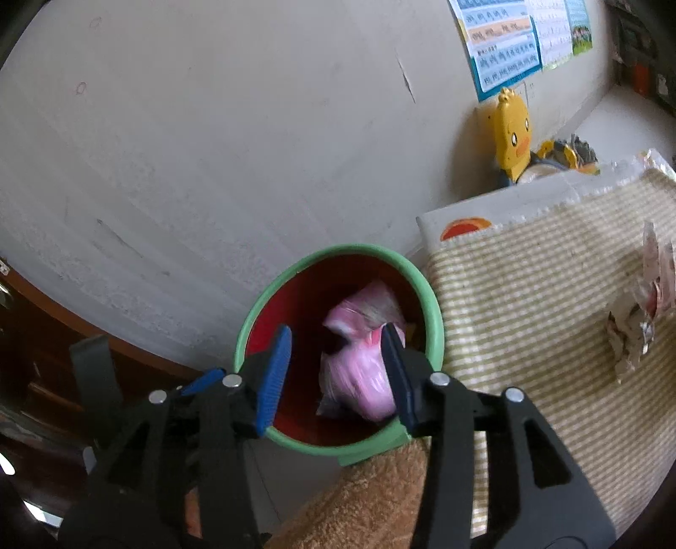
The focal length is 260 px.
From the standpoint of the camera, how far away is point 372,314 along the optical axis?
28.6 cm

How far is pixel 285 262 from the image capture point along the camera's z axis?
1.794 feet

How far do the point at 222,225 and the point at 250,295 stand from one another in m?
0.194

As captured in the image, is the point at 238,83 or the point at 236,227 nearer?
the point at 238,83

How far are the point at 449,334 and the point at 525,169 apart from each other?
653 millimetres

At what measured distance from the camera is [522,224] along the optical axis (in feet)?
0.795

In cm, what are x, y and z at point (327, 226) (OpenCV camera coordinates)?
(-1.9, -8.0, 53.3)

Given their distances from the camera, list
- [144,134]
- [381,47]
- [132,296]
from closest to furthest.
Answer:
1. [144,134]
2. [381,47]
3. [132,296]

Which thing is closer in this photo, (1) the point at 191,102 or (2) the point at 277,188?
(1) the point at 191,102

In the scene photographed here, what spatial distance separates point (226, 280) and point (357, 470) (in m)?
0.443

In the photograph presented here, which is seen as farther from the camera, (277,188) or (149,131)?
(277,188)

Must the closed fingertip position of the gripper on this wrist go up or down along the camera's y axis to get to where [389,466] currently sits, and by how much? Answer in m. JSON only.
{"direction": "down", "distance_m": 0.137}

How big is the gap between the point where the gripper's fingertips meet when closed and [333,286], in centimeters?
23.2

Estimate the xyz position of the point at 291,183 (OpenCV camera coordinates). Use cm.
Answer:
(-8.0, -14.3, 43.7)

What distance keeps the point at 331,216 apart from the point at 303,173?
0.386ft

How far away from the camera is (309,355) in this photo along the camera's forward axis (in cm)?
40.5

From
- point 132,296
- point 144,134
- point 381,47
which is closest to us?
point 144,134

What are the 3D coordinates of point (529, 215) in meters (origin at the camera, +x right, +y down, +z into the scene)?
(0.229, -0.059, 0.243)

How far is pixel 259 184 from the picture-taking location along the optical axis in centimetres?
41.4

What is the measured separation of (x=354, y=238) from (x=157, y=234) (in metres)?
0.414

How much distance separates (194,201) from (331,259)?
0.258 m

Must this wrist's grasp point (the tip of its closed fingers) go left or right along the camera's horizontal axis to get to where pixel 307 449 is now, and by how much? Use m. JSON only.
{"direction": "left", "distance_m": 0.029}

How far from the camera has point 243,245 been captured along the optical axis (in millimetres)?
477

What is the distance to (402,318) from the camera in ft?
0.969

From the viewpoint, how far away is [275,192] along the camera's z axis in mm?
436

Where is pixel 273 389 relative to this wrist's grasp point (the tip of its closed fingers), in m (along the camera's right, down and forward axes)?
(-0.024, 0.008, -0.046)

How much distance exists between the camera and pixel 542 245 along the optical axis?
0.219 m
